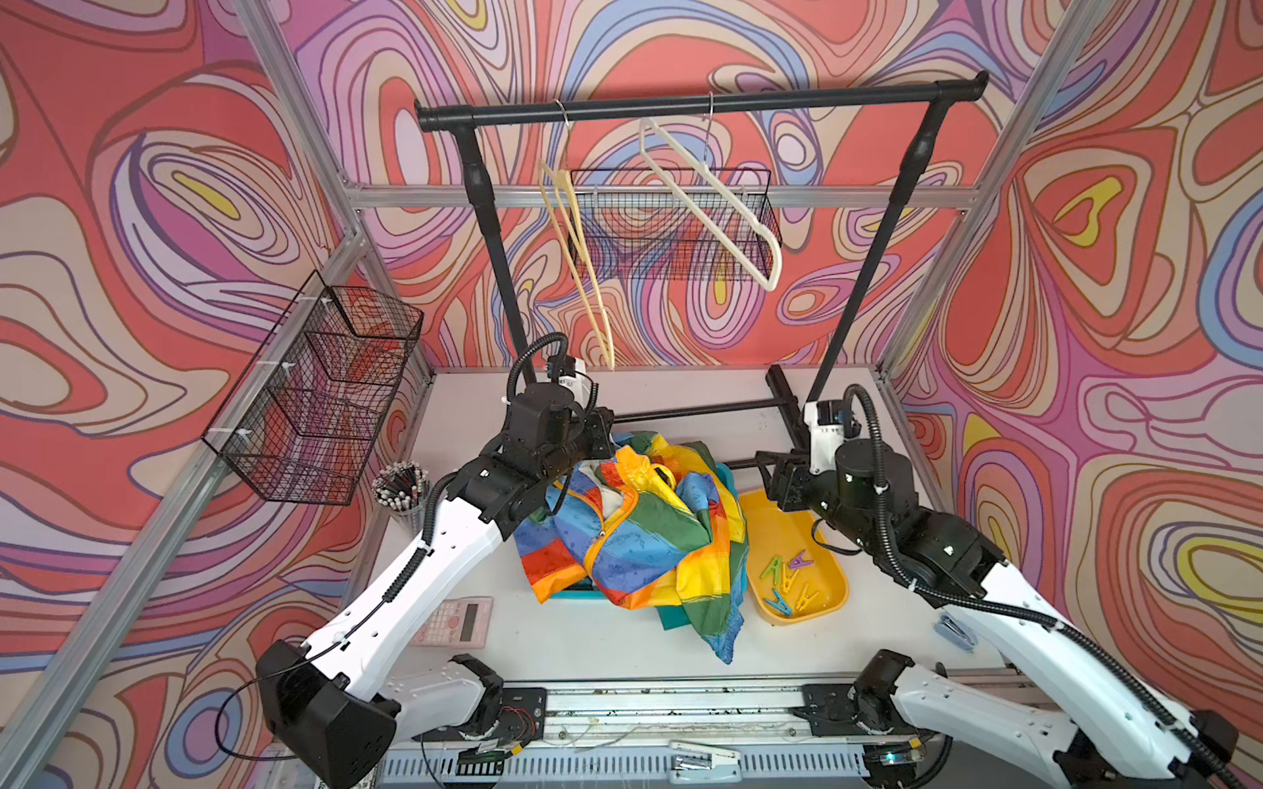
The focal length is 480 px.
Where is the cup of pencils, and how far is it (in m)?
(389, 484), 0.823 m
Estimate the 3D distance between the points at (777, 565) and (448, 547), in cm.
63.3
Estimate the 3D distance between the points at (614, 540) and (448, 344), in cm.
76.2
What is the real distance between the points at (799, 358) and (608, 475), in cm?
76.6
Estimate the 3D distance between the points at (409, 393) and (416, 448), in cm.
18.4
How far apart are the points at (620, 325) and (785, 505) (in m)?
0.69
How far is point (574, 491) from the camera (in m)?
0.75
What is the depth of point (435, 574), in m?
0.45
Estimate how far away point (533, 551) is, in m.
0.77
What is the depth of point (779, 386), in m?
1.16
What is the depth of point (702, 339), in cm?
120.8
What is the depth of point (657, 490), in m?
0.67
